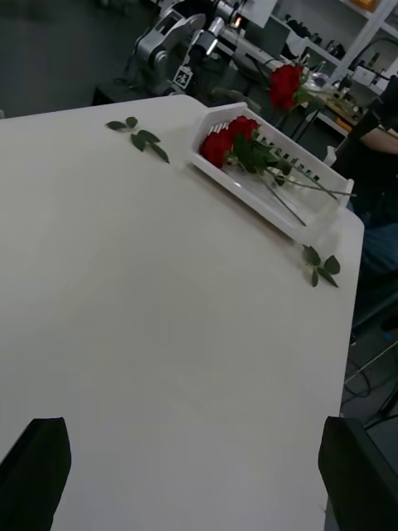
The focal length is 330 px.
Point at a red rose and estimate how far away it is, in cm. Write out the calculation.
Location: (215, 148)
Edges: (204, 139), (228, 151)
Size in the image = sqrt((228 - 204)^2 + (151 - 139)^2) = 27 px
Actual size ≈ 6.1 cm
Distance = focal length * actual size / size in the image = 330 * 6.1 / 27 = 74.6 cm
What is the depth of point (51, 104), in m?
2.212
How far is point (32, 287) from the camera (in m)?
0.383
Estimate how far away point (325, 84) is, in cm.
265.3
